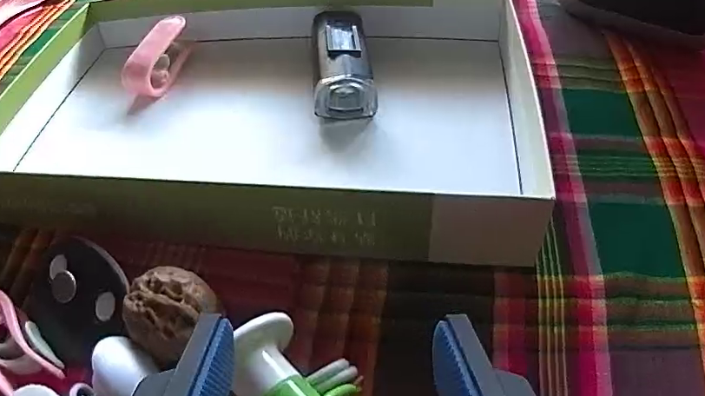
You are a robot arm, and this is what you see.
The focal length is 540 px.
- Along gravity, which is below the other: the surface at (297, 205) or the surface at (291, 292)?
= surface at (291, 292)
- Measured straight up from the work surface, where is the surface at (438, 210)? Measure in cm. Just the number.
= 3.0
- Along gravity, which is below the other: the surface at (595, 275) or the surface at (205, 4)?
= surface at (595, 275)
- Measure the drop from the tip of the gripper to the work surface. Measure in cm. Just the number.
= 3.3
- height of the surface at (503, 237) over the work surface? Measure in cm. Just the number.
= 1.7
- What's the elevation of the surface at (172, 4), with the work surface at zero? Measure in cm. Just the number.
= 2.9
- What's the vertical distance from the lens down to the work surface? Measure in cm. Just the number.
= 15.2
